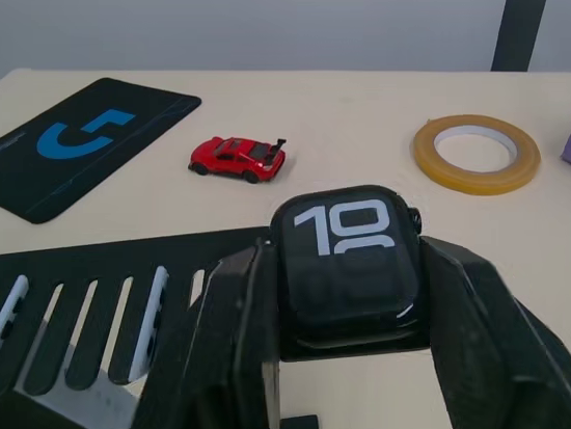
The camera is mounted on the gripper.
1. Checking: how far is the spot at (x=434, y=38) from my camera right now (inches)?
About 24.6 inches.
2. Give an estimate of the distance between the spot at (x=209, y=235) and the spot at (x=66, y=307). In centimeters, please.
Approximately 4.4 centimeters.
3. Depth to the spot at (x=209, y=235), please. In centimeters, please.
The spot at (x=209, y=235) sits about 12.5 centimeters away.
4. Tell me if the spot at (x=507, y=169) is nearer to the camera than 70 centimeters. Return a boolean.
True
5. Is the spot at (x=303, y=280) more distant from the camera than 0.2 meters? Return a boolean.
False
